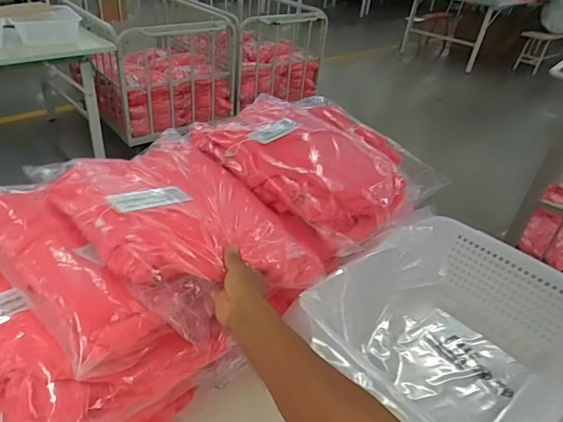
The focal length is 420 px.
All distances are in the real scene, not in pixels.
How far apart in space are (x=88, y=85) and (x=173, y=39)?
81.9 centimetres

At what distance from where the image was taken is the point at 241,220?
62.7cm

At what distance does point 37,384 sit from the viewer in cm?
47.9

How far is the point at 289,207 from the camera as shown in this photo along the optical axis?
70.3 cm

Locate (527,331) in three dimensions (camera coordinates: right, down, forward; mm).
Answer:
(430, 213, 781)

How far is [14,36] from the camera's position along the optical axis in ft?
5.843

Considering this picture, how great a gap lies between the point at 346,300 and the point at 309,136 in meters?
0.310

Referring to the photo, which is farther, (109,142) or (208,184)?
(109,142)

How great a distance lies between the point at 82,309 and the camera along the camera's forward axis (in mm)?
471

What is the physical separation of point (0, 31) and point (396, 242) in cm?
191.8

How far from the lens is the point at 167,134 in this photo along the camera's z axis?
0.788m

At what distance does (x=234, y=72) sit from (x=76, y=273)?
2103 millimetres

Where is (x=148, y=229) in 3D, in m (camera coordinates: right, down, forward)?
(-0.176, 0.024, 0.547)

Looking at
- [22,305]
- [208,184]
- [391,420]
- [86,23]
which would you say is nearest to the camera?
[391,420]

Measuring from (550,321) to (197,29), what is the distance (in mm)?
2044

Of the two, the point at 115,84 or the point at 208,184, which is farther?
the point at 115,84

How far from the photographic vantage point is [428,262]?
2.734 ft

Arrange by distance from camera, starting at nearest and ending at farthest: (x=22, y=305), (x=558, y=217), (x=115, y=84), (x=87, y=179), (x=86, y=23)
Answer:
1. (x=22, y=305)
2. (x=87, y=179)
3. (x=558, y=217)
4. (x=86, y=23)
5. (x=115, y=84)

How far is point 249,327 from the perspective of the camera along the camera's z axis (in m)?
0.465

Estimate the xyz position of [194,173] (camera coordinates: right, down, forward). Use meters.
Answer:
(-0.145, -0.063, 0.697)

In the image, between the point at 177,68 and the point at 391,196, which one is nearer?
the point at 391,196

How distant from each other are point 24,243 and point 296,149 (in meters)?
0.458

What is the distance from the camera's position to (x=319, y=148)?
2.623 feet
